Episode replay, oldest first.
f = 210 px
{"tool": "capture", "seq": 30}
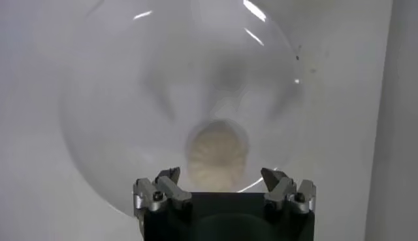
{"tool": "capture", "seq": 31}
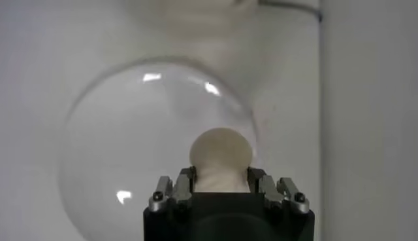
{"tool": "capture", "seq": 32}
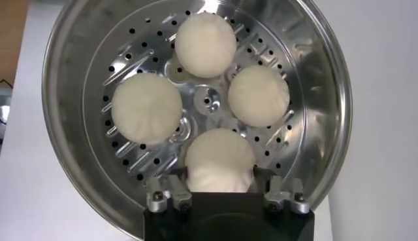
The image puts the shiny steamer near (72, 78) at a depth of 20 centimetres.
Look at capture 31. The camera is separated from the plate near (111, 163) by 32 centimetres.
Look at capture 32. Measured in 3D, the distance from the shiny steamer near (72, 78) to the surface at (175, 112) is 10 centimetres.
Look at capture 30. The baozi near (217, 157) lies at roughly 30 centimetres from the camera.
